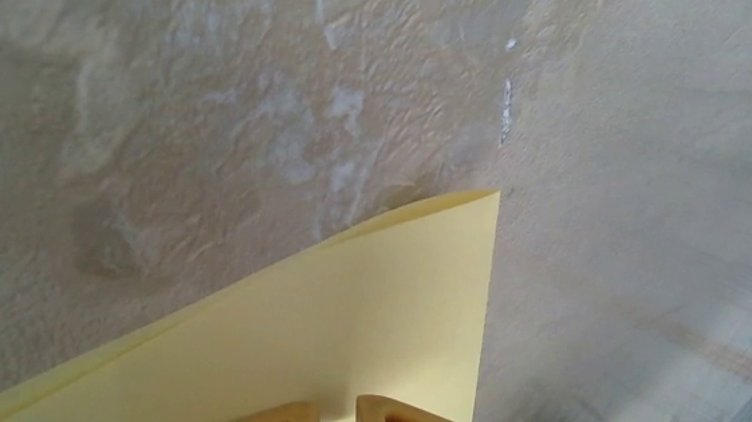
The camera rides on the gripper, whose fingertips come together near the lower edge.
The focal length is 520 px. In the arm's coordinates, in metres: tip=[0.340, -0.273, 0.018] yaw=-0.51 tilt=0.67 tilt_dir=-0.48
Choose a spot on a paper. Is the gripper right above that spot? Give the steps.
Paper: at (377, 311)
Going straight down, the gripper lands at: (328, 414)
Offset right in the picture ≈ 0.010 m
Offset up in the picture ≈ 0.018 m
Picture right, in the arm's axes = (cos(yaw), sin(yaw)) = (cos(-0.51), sin(-0.51)) = (0.873, -0.488)
Picture up, in the arm's axes = (-sin(yaw), cos(yaw)) = (0.488, 0.873)
Move = offset right · picture right + offset up · picture up = 0.010 · (0.873, -0.488) + 0.018 · (0.488, 0.873) = (0.018, 0.011) m
New position = tip + move = (0.340, -0.273) + (0.018, 0.011) = (0.358, -0.262) m
Distance to move = √(0.018² + 0.011²) = 0.021 m
Lined up (within 0.02 m)? 0.021 ≥ 0.02, so no
